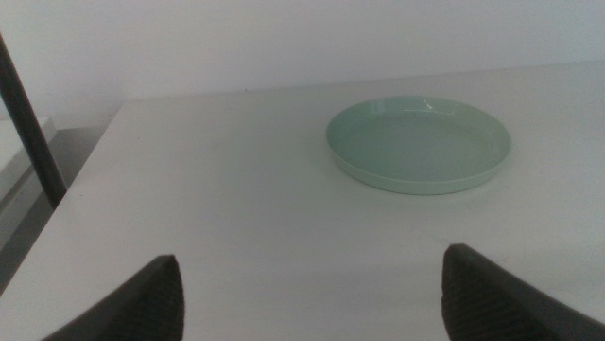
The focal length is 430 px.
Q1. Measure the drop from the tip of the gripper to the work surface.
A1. 147 millimeters.

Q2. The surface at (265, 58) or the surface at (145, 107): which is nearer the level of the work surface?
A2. The surface at (145, 107).

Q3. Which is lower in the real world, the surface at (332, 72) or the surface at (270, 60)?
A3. The surface at (332, 72).

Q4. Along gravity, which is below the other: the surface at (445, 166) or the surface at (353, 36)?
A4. The surface at (445, 166).

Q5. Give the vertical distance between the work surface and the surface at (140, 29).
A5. 101 millimeters.

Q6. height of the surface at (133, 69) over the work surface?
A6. 47 millimeters.

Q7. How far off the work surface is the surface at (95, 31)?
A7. 103 millimeters.

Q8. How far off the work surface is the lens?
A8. 235 millimeters.

